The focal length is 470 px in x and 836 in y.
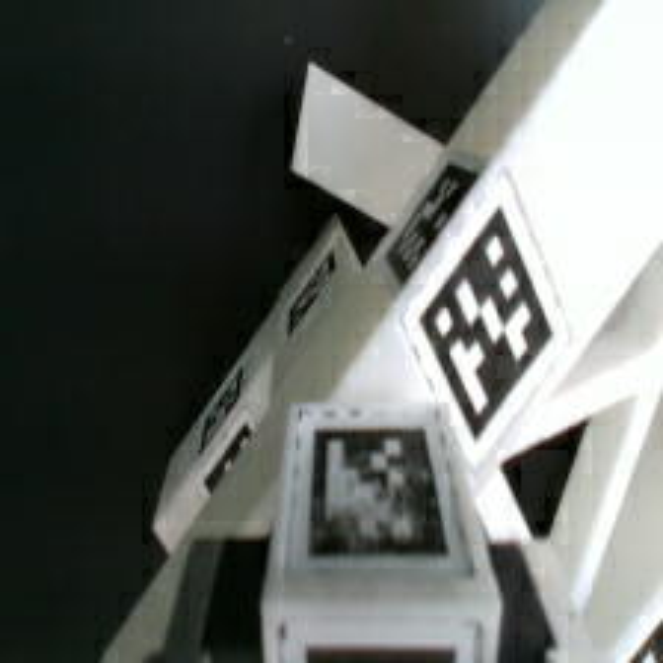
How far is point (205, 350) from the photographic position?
7.51 inches

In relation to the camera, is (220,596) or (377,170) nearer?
(220,596)

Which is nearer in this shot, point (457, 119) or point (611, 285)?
point (611, 285)

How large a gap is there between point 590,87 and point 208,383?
15.1 centimetres

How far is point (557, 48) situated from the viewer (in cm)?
9.0

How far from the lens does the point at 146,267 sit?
0.184m

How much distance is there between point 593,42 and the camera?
0.085 m

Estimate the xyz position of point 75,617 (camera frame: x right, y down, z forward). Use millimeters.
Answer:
(-114, 71, 204)

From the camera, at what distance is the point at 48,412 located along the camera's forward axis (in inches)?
7.50

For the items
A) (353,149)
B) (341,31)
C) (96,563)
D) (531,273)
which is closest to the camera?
(531,273)

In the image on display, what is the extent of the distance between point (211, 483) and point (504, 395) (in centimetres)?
10.5

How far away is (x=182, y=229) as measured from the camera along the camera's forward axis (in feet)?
0.601

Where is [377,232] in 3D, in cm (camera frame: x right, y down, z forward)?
(1.7, -2.1, 18.8)

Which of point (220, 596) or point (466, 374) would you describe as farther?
point (466, 374)

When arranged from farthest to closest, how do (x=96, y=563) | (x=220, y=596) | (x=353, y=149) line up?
(x=96, y=563)
(x=353, y=149)
(x=220, y=596)

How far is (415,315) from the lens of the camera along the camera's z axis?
0.090 meters

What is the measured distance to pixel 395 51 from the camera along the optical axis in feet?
0.587

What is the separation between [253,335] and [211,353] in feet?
0.057

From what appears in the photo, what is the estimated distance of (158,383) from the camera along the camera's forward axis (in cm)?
19.1

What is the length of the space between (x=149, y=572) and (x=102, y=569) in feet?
0.065

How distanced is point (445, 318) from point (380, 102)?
0.103m

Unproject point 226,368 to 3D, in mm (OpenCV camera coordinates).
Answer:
(-45, 10, 192)

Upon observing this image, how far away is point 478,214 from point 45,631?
0.694ft
